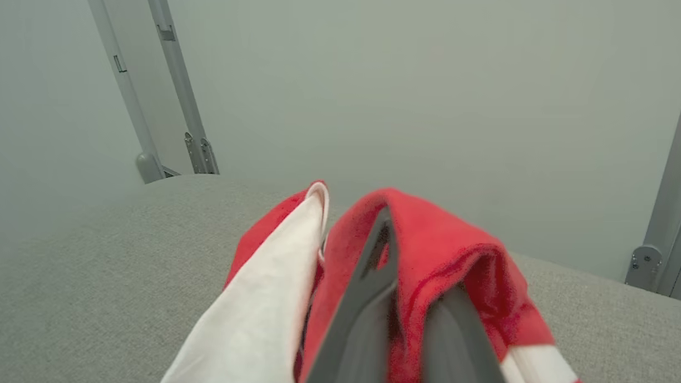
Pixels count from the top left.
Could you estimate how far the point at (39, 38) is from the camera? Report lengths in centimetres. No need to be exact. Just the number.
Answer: 79
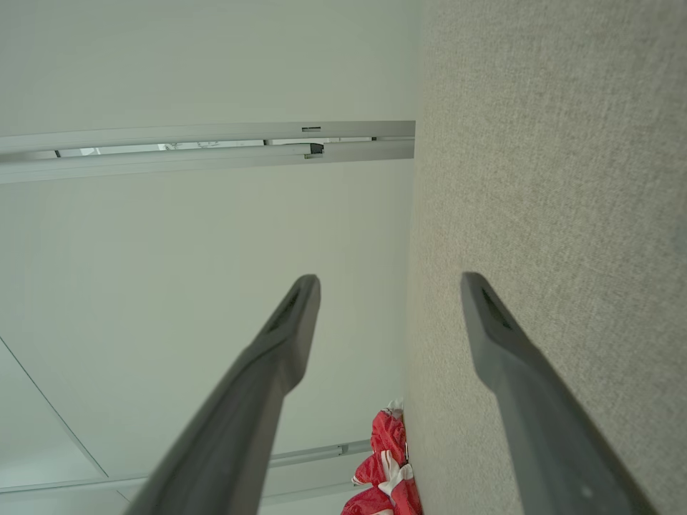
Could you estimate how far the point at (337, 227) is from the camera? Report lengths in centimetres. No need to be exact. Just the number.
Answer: 79
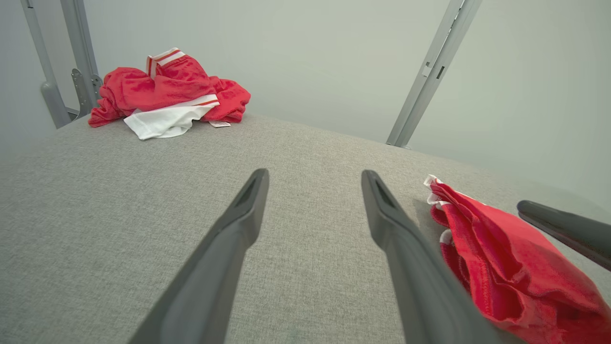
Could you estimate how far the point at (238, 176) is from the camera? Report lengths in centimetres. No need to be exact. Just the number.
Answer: 28
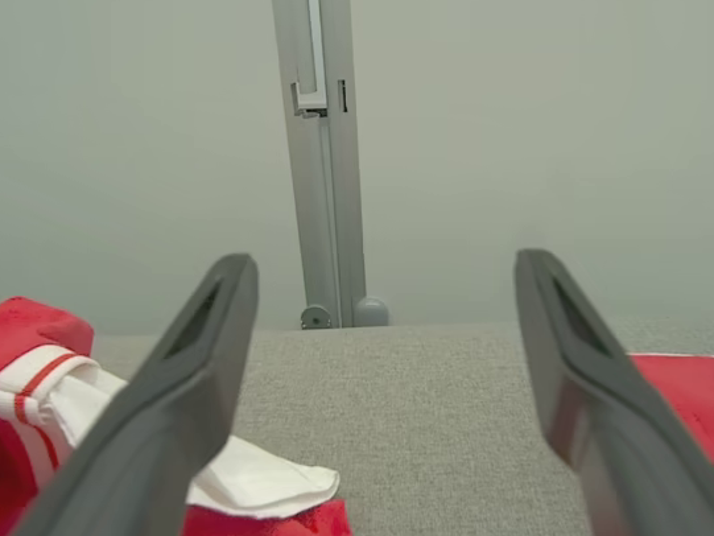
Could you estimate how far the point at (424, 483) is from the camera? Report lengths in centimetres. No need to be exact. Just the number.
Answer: 33
